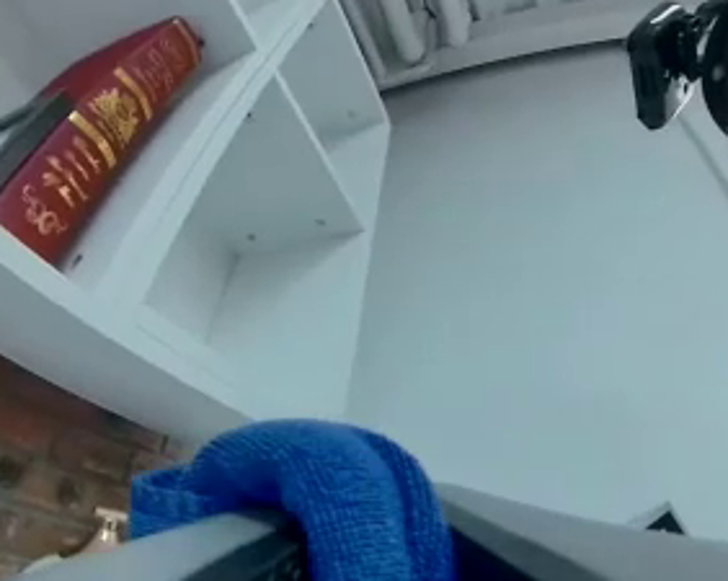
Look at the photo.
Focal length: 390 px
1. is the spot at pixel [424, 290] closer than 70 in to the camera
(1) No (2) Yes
2
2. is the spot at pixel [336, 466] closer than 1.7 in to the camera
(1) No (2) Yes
1
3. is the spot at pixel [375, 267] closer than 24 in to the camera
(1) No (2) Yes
1
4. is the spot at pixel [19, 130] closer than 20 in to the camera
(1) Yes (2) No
1
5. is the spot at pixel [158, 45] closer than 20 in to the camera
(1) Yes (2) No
1
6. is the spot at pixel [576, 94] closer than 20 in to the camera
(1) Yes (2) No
2
